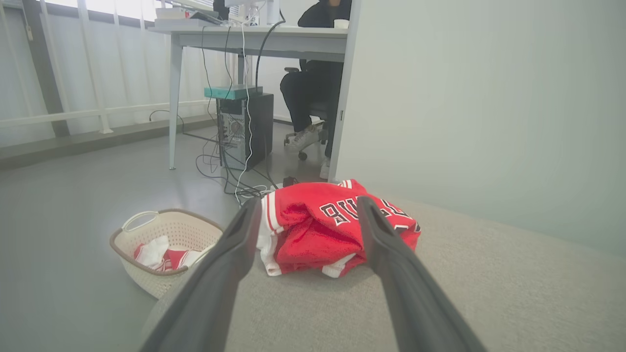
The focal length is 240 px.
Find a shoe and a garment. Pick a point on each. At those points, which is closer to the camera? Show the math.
Shoe: pixel (307, 136), depth ≈ 186.6 cm
Garment: pixel (309, 228), depth ≈ 30.7 cm
Comparison: 30.7 < 186.6
Answer: garment
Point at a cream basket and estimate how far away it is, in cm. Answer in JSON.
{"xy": [192, 232], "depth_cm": 84.6}
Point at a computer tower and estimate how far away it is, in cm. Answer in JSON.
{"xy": [231, 108], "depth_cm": 146.9}
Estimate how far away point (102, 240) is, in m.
0.94
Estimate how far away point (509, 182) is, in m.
0.73
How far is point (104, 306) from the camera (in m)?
0.68
